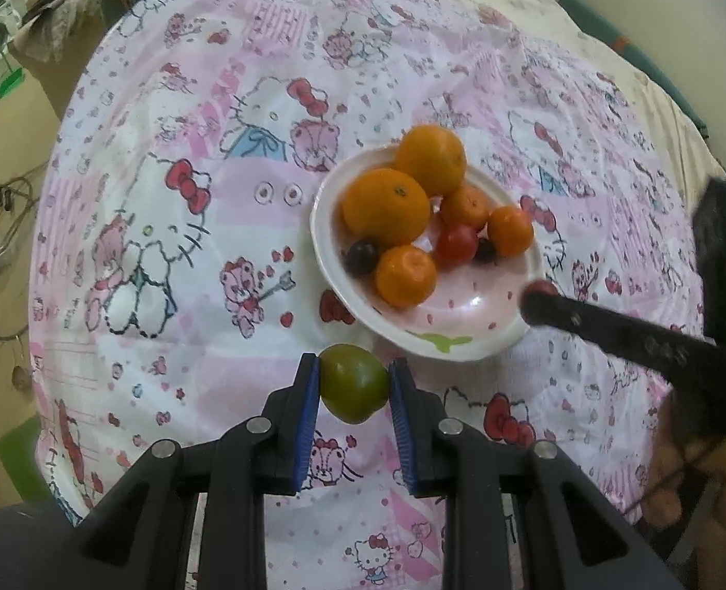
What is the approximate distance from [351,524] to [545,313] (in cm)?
17.5

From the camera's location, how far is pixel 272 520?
15.2cm

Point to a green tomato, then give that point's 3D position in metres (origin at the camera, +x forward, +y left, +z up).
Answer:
(353, 391), at (0.117, 0.003, -0.036)

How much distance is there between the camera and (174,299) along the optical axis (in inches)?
6.76

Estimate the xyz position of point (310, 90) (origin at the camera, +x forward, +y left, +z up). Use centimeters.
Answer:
(27.7, 5.3, 21.0)

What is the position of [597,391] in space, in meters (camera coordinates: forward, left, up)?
(0.230, -0.221, -0.092)

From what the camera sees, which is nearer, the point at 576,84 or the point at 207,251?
the point at 207,251

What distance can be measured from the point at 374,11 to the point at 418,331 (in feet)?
1.598

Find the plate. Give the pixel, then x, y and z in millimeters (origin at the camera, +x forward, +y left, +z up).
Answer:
(330,259), at (211, 22, 24)

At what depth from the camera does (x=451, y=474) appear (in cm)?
6.3

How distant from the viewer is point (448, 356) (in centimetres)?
19.7

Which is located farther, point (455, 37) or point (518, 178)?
point (455, 37)

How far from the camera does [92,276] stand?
167 millimetres

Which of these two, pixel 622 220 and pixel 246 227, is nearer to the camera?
pixel 246 227

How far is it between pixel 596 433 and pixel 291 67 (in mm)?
489

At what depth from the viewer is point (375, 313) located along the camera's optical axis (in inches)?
8.08

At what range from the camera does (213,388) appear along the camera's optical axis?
0.173 metres

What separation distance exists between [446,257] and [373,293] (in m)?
0.067

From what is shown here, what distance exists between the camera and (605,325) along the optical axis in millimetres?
120
